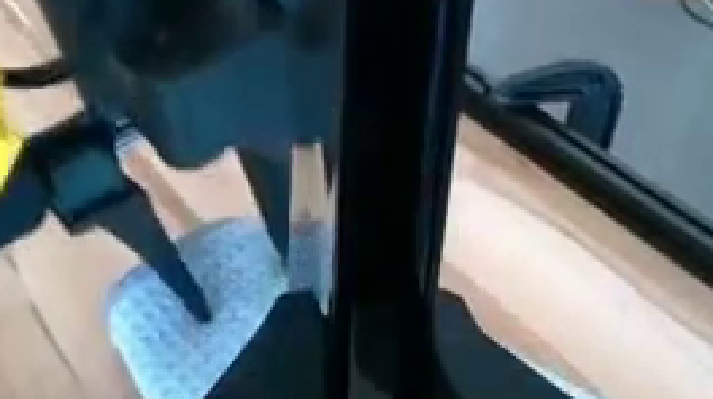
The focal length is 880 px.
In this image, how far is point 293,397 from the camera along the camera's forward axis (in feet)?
0.25

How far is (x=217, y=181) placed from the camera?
487 millimetres

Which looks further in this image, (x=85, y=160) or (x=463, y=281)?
(x=463, y=281)

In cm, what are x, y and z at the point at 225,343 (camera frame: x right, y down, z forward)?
(-5.3, 5.8, 34.9)

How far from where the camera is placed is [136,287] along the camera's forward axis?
0.36 meters

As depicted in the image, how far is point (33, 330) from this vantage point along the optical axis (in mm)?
388

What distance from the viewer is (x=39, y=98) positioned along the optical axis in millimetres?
533

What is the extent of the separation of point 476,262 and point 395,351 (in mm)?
376

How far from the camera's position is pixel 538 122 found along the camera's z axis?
1.784 ft

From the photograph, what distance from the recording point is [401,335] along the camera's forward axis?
0.09 meters

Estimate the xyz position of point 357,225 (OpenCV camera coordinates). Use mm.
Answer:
(0, 2, 83)

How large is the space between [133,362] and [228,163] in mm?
177

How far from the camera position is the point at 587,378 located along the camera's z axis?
16.19 inches

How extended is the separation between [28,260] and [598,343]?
0.28m

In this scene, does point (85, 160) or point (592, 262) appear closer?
point (85, 160)

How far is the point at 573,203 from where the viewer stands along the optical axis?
51.0 centimetres

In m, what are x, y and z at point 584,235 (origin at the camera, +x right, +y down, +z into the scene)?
(0.122, 0.020, 0.490)

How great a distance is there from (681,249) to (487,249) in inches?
4.03

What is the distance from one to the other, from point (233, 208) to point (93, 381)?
0.435 feet

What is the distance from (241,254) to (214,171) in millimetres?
128
